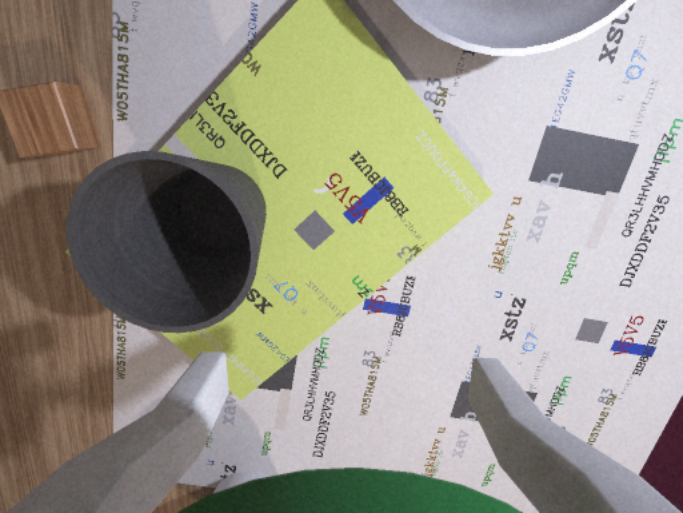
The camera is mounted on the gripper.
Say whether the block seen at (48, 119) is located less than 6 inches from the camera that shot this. nope
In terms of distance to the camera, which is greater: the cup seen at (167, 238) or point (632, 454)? point (632, 454)
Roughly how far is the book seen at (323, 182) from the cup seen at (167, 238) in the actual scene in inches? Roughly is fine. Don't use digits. four inches
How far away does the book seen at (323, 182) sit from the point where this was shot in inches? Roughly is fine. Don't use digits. nine inches
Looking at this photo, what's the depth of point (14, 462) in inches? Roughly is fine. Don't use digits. twelve inches
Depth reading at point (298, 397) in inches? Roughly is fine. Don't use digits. twelve inches
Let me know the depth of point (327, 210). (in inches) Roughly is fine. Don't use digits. nine inches
